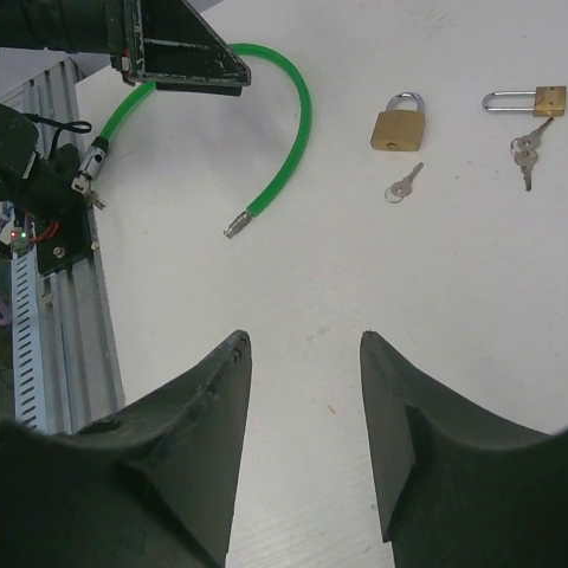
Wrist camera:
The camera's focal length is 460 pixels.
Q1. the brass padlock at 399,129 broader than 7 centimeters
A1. Nope

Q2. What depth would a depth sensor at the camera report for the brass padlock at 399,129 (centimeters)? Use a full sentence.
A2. Looking through the camera, the brass padlock at 399,129 is about 45.7 centimeters away.

